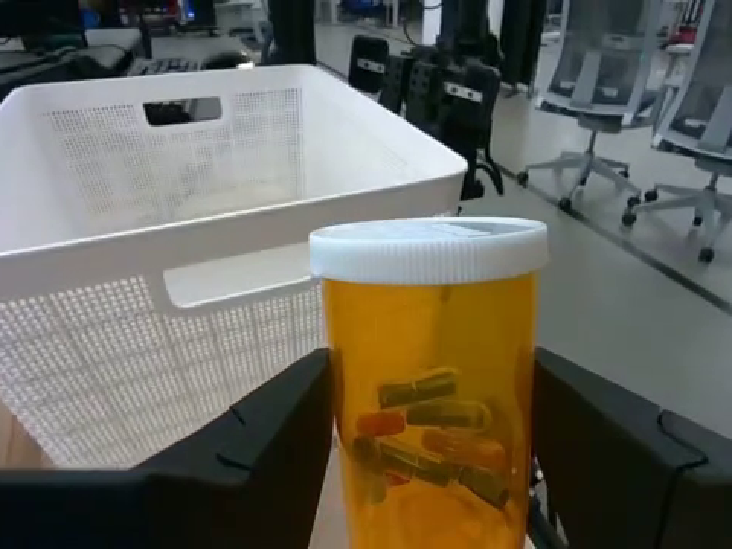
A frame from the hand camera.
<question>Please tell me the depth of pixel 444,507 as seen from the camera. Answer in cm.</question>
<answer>Around 9.1 cm.</answer>
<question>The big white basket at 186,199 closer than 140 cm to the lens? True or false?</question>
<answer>True.</answer>
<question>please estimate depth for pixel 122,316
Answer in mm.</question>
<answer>261 mm, roughly.</answer>
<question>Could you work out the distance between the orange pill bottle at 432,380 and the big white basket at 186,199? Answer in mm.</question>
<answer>About 571 mm, straight-line.</answer>
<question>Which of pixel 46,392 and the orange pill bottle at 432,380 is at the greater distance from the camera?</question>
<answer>Pixel 46,392 is the farther one.</answer>
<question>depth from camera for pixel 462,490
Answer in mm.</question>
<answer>Somewhere near 90 mm.</answer>
